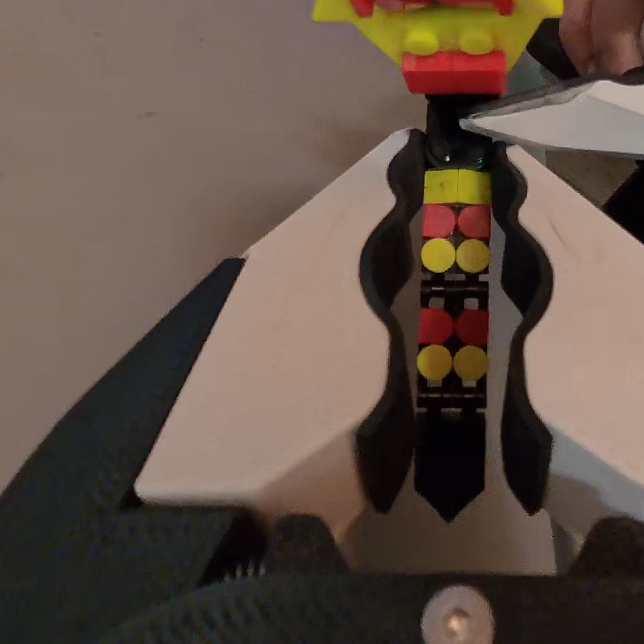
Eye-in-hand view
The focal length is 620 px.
When point (405,501) and the long black lego model at (456,267) are compared by camera distance, the farther is point (405,501).
The distance from the camera to point (244,261) is 10.0 cm.
Of point (312,93) and point (276,372), the shallower in depth is point (276,372).
Point (243,430) appears at a camera distance of 7.8 cm.
